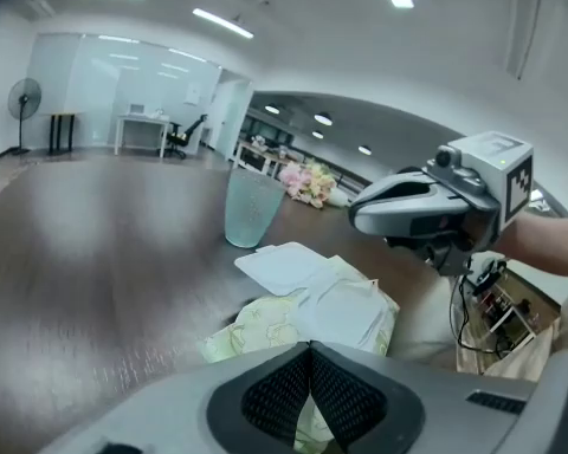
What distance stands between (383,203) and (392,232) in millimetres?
25

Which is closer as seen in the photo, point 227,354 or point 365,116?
point 227,354

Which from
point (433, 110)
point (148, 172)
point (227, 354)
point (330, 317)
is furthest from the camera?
point (433, 110)

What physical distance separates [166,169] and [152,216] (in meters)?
0.28

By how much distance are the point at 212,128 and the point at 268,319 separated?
658.4 centimetres

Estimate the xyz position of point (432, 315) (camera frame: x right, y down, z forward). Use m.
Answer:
(0.320, 0.182, 0.280)

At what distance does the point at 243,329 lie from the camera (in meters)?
0.10

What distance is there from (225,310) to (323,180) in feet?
1.94

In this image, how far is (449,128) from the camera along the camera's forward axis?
1651 mm

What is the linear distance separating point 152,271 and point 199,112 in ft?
17.12

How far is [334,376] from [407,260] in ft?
2.14

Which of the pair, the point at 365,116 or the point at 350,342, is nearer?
the point at 350,342

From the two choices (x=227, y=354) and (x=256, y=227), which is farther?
(x=256, y=227)

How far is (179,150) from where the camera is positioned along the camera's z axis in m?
3.82

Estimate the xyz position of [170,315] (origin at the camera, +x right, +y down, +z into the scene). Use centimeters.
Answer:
(-9.8, 7.1, 12.9)

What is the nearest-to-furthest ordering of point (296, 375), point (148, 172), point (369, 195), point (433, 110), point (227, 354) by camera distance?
point (296, 375) < point (227, 354) < point (369, 195) < point (148, 172) < point (433, 110)

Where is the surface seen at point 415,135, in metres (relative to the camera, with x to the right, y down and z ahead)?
(2.774, -2.107, 3.161)

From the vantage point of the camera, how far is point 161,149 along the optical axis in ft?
10.86

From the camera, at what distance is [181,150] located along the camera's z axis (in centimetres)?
409.9

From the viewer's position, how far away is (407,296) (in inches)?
12.36

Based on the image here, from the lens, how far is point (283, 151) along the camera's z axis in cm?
267.1

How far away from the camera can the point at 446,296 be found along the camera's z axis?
41.0 centimetres

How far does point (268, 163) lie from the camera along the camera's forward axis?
2.54 metres
